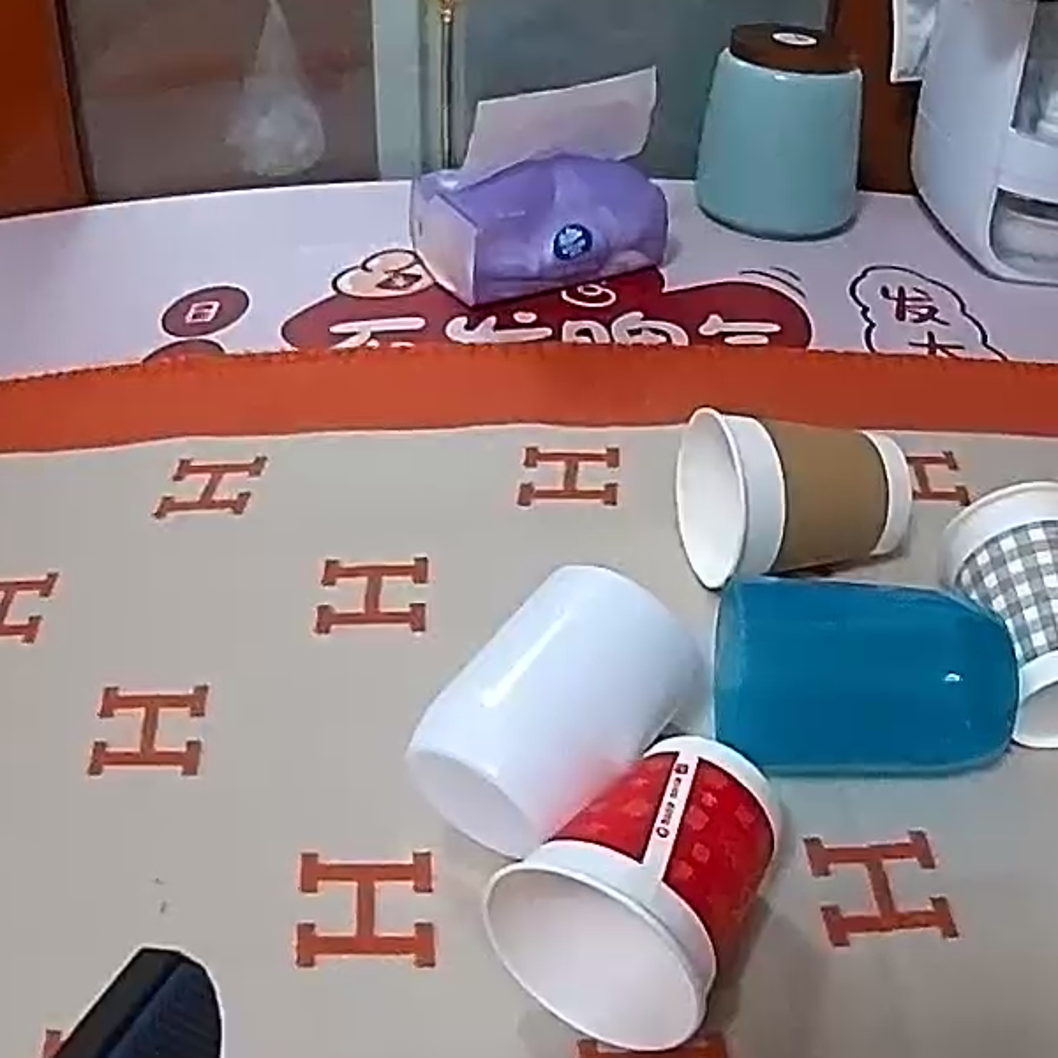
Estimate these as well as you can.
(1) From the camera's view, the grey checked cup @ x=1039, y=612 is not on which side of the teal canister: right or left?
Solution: Left
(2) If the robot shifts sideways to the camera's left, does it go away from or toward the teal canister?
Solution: Away from
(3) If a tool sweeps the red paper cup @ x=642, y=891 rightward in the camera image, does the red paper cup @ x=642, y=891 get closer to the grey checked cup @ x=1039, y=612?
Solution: Yes
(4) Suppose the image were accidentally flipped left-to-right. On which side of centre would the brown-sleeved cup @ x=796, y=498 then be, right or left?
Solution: Left
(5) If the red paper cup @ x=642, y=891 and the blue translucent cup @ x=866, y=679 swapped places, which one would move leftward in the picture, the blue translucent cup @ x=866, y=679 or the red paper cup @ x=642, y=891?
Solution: The blue translucent cup
